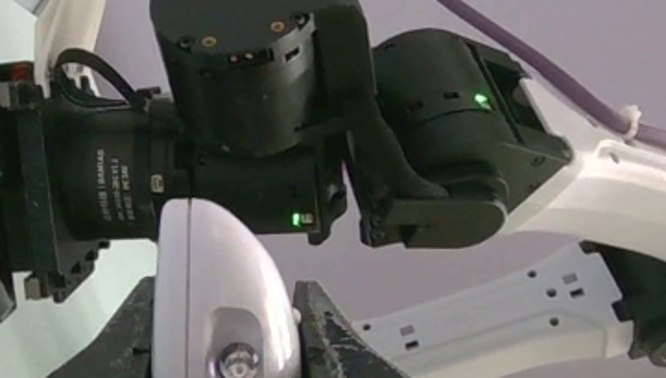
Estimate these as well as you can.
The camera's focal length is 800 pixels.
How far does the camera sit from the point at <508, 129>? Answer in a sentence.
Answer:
The range from the camera to the point at <508, 129> is 12.5 in.
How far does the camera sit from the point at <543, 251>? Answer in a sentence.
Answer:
The range from the camera to the point at <543, 251> is 32.4 in.
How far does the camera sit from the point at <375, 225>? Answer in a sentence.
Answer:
The range from the camera to the point at <375, 225> is 12.2 in.
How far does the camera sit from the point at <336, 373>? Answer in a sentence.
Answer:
The range from the camera to the point at <336, 373> is 3.9 in.
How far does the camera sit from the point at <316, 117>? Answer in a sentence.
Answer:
The range from the camera to the point at <316, 117> is 11.4 in.
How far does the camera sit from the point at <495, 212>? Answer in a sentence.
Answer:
The range from the camera to the point at <495, 212> is 12.4 in.
